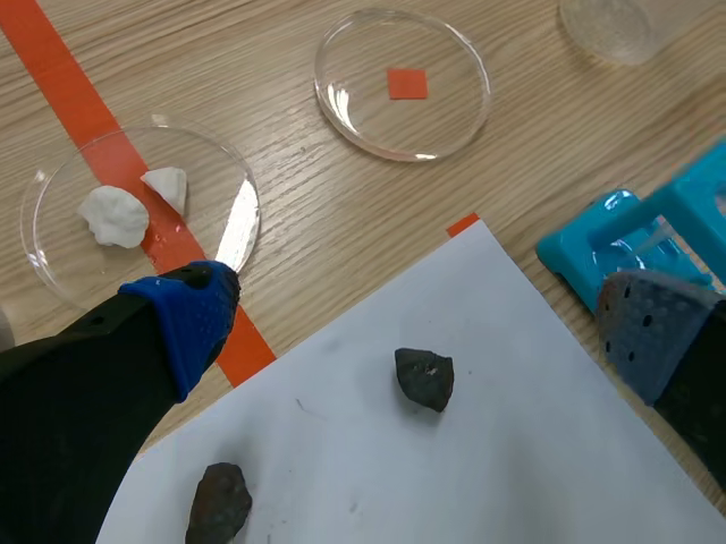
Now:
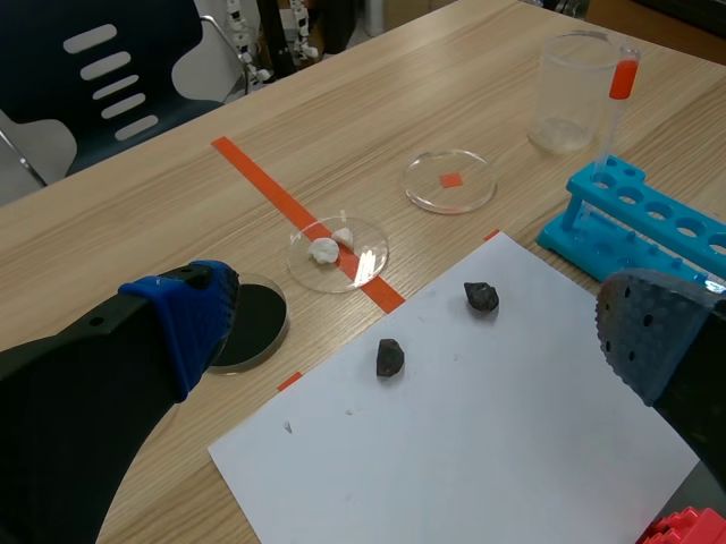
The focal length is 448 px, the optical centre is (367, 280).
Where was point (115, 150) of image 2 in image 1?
out of view
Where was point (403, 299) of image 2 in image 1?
[271, 355]
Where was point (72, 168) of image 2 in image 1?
out of view
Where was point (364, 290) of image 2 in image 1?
hidden
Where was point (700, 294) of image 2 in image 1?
on the gripper
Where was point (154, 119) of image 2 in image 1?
out of view
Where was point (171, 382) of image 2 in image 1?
on the gripper
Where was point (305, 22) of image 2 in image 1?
out of view
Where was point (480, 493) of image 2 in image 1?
out of view
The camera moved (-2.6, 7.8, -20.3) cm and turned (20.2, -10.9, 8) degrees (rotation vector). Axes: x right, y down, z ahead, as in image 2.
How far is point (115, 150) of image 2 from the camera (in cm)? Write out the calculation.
Same point in image 1: out of view, so can't triangulate
Estimated depth ≈ 103.6 cm
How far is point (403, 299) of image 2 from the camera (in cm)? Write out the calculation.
Same point in image 1: (271, 355)
Lens distortion: small
Corrected for the turn = (271, 355) rotated by (-20.2, 10.9, -8) degrees = (376, 540)
Shift in y = 540 - 299 = 241 px
Pixels from centre = 540 - 280 = 260 px
Depth = (focal length · move down - pixels from centre · move ahead) / shift = (448 · 7.8 - 260 · (-20.3)) / 241 = (3494.4 - (-5278)) / 241 = 8772.4 / 241 = 36.4 cm
